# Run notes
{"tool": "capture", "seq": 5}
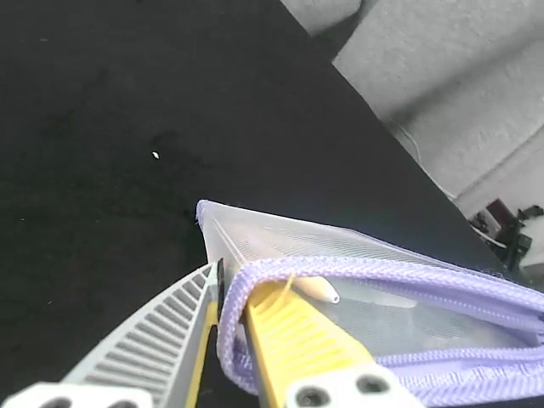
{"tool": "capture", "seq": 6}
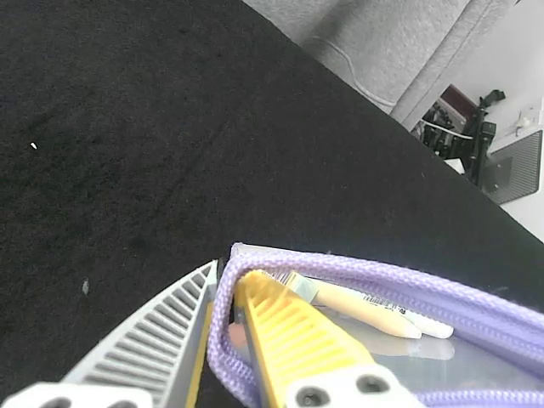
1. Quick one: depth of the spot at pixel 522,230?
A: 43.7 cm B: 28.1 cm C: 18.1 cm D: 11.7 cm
A
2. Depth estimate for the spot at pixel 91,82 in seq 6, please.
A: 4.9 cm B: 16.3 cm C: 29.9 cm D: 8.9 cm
C
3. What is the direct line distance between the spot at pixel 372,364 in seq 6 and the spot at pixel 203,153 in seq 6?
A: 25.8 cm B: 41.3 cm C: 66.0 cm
A
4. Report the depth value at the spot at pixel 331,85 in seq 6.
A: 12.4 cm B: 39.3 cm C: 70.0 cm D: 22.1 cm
B
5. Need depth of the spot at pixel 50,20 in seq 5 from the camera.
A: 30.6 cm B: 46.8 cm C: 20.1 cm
A
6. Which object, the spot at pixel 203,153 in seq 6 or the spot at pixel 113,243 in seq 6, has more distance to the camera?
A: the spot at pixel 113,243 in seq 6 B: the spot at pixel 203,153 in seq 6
B
